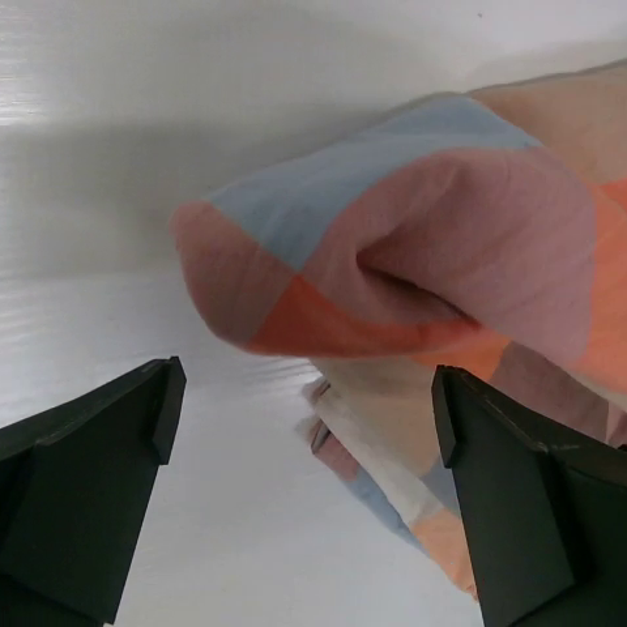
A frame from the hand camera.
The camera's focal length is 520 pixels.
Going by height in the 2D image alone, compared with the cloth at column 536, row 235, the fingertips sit lower.
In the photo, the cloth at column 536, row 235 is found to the right of the gripper.
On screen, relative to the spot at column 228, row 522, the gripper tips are higher.
